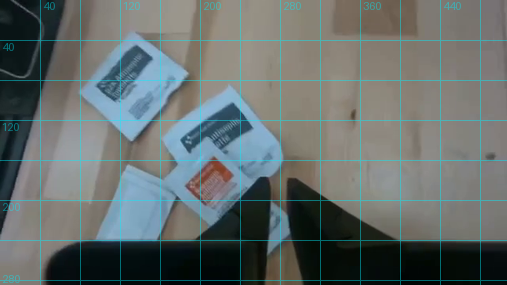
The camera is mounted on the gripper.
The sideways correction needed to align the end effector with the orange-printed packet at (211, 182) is 0.034 metres left.
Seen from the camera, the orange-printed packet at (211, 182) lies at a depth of 0.139 metres.
